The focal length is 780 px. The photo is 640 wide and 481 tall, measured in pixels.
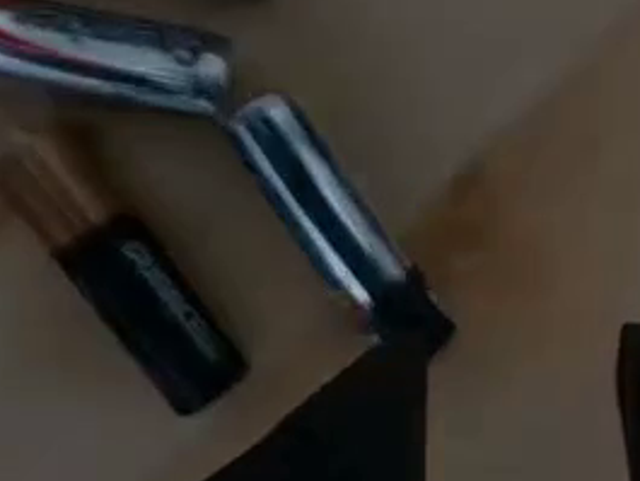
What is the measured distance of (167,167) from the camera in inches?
4.93

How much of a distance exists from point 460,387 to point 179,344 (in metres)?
0.049

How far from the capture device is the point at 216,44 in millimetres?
111

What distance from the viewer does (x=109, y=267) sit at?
0.373 ft

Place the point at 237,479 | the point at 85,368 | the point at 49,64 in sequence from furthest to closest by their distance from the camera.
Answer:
the point at 85,368 → the point at 49,64 → the point at 237,479

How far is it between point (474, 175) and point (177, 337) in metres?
0.053

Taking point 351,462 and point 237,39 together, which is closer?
point 351,462

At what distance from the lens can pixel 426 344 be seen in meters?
0.121

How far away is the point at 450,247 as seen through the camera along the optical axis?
0.428 ft

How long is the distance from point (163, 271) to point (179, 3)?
0.132 ft

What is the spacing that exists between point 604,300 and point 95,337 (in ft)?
0.280

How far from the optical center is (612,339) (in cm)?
13.5

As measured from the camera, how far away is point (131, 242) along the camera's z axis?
0.115m

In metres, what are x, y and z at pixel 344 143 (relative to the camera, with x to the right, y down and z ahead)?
(0.004, -0.015, 0.126)

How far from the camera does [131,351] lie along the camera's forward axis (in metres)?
0.118

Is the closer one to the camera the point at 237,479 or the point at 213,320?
the point at 237,479

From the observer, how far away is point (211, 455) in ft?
0.438

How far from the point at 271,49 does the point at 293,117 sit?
1.5 centimetres

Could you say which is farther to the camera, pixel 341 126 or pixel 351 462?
pixel 341 126

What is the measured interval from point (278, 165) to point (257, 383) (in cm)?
3.9

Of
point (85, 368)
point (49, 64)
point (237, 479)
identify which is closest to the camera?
point (237, 479)

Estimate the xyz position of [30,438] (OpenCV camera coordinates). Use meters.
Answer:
(-0.044, 0.031, 0.131)

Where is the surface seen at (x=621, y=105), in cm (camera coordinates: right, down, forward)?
(5.2, -2.3, 12.8)
